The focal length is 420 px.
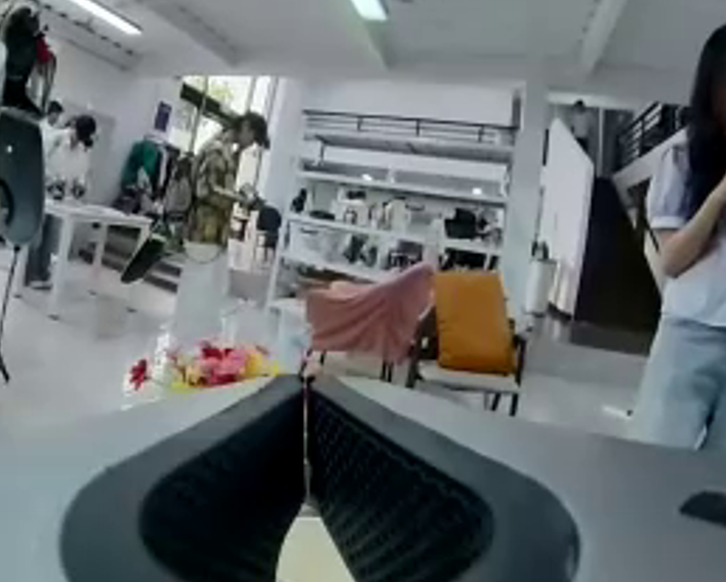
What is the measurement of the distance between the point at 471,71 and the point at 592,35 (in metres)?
1.26

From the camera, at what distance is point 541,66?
359.2 centimetres

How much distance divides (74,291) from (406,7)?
12.782 ft

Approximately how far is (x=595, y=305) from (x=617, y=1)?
530.2 centimetres

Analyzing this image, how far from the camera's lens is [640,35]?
2882 millimetres

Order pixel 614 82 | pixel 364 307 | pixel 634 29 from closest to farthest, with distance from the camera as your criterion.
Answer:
pixel 364 307, pixel 634 29, pixel 614 82

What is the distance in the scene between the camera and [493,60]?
372.5cm

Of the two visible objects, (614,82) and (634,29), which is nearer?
(634,29)

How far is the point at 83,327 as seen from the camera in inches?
106.93

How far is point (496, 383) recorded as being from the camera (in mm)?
1920

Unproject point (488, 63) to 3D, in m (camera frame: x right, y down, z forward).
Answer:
(1.306, -2.176, 3.748)

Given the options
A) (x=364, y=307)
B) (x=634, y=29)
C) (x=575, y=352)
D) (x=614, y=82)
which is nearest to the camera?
(x=364, y=307)

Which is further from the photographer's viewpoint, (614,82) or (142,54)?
(142,54)

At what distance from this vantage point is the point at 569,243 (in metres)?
6.17

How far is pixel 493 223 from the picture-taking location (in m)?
4.21

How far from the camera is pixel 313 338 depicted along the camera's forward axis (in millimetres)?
2575

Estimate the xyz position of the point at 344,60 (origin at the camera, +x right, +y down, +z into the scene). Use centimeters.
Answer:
(-15.4, -249.8, 416.5)

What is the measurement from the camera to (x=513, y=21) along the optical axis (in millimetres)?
3048

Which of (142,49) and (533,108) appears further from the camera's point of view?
(142,49)

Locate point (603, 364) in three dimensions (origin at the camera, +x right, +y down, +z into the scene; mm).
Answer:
(2365, 800, 4132)

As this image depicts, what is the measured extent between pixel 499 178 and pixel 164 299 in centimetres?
348.2

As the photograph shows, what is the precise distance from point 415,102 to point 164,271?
368.2cm

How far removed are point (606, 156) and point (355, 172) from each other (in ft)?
19.60
